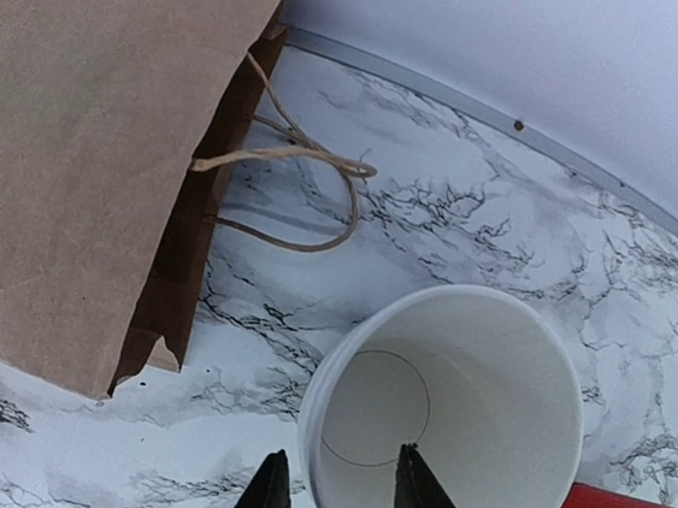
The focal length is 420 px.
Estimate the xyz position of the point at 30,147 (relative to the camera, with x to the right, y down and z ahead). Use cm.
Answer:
(-11.9, -4.2, 12.6)

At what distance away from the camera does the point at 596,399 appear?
0.269 meters

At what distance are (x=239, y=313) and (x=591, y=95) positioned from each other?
0.303m

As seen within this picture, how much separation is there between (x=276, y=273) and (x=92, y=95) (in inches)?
5.79

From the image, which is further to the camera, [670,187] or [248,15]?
[670,187]

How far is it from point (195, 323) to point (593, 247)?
1.006ft

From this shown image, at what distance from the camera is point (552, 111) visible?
0.994ft

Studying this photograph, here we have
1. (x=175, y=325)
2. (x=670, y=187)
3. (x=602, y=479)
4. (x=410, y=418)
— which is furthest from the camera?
(x=670, y=187)

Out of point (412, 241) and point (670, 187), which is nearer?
point (412, 241)

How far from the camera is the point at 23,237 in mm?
118

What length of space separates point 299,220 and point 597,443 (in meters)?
0.285

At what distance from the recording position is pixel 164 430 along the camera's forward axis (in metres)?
0.213

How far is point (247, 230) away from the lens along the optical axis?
0.233 meters

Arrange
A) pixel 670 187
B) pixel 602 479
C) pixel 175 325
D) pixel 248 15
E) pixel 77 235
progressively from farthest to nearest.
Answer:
pixel 670 187, pixel 602 479, pixel 175 325, pixel 248 15, pixel 77 235

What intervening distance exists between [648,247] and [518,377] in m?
0.298

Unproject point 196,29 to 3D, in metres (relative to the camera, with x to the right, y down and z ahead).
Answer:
(-0.066, -0.105, 0.167)

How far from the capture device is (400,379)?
8.04 inches

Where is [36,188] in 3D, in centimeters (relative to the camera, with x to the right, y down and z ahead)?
(-11.1, -2.4, 12.3)

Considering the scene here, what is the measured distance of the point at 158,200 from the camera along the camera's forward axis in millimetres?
135

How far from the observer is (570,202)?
30.7 cm

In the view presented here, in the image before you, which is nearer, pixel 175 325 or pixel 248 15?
pixel 248 15

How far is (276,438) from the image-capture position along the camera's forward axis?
0.737ft

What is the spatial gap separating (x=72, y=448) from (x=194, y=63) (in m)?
0.227
